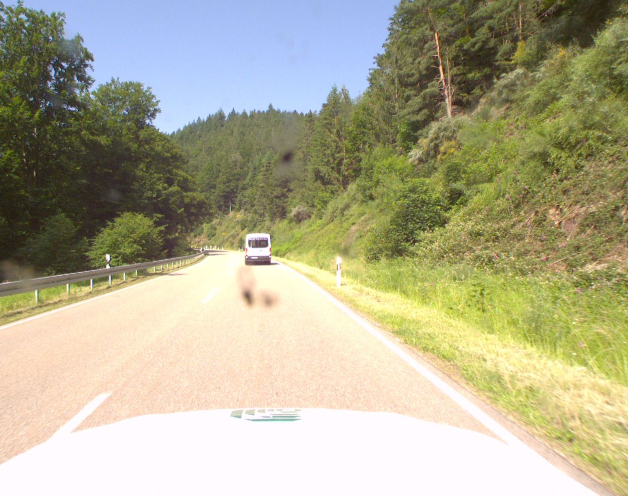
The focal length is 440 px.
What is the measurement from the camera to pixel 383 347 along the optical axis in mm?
6713

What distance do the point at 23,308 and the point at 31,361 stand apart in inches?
241

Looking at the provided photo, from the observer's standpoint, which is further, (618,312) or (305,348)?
(618,312)

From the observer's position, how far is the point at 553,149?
1575 centimetres

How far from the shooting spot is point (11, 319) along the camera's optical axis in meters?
9.01

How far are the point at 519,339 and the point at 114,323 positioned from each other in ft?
24.1

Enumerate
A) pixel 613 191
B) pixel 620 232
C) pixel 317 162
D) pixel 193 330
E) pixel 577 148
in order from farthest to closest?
pixel 317 162 → pixel 577 148 → pixel 613 191 → pixel 620 232 → pixel 193 330

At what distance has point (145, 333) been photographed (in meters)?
7.45

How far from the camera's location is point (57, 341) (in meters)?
6.89

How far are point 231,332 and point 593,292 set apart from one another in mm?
6316

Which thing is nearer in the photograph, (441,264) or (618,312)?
(618,312)

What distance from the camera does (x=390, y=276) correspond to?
15738mm

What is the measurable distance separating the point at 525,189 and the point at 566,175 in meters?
1.22

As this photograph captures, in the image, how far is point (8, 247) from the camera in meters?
38.5

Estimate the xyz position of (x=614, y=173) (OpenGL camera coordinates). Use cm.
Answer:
(857, 215, -1392)

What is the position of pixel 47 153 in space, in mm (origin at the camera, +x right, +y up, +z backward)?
(-26557, 9291, -40417)

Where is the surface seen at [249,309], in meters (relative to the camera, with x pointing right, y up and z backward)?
(-1.59, -1.44, -10.37)

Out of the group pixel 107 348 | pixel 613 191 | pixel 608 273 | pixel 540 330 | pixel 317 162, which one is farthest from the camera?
pixel 317 162

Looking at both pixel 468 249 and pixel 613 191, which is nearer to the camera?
pixel 613 191

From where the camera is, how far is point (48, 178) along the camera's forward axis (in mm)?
41770

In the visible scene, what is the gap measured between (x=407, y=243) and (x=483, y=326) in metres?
11.6

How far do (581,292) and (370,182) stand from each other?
3660 centimetres

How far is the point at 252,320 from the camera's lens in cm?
884
